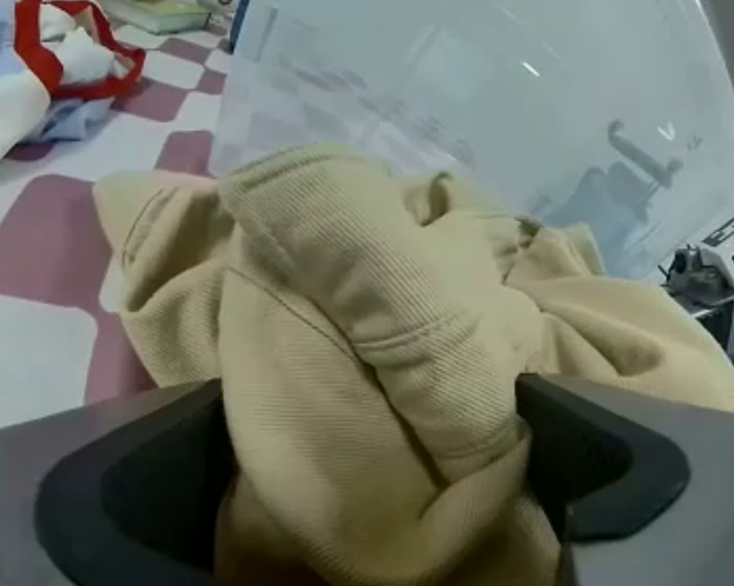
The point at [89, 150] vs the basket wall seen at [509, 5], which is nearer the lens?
basket wall seen at [509, 5]
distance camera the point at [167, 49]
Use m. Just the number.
0.294
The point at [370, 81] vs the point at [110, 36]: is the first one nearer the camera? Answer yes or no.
yes
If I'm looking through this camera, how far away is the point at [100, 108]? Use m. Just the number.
0.171
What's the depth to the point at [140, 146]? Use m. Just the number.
0.190
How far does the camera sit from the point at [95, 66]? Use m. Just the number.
0.152
